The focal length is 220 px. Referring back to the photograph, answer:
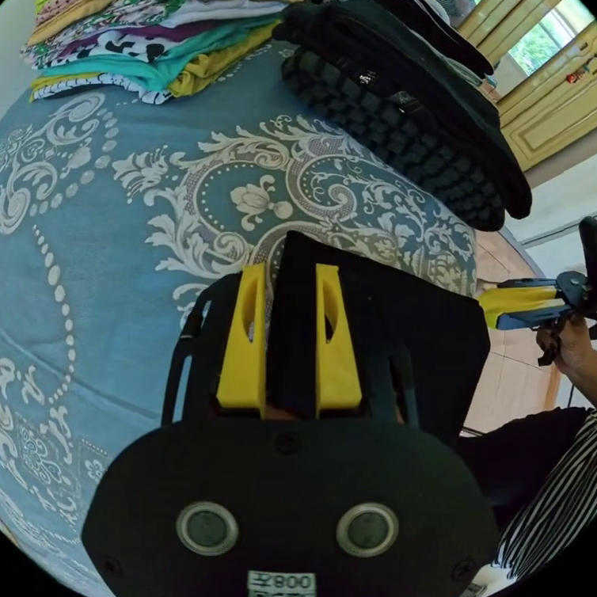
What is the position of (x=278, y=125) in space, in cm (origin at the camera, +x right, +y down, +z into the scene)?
(-2.6, -24.5, 25.7)

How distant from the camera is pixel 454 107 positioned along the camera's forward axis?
0.578ft

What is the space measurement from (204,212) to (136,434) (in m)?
0.268

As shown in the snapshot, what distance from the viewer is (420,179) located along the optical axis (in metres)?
0.300

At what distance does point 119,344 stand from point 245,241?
0.183 m

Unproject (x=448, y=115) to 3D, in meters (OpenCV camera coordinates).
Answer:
(0.202, -0.230, 0.188)

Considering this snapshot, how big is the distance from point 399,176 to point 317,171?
14.8 centimetres

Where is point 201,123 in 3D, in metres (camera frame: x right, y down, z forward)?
(-0.133, -0.240, 0.229)

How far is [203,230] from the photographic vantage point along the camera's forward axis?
22.2cm

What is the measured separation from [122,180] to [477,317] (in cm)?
55.0

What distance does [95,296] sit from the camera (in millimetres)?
182

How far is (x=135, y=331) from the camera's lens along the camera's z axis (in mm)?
198

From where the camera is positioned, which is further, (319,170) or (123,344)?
(319,170)

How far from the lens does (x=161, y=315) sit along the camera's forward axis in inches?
8.12

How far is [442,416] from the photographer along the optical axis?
0.258 meters

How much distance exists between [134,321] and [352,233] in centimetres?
27.5

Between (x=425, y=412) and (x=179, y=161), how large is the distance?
1.472ft

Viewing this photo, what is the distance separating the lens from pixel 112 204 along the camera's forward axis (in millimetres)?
190

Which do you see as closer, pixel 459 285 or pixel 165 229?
pixel 165 229

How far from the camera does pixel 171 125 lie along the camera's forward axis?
217mm

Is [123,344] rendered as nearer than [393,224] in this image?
Yes
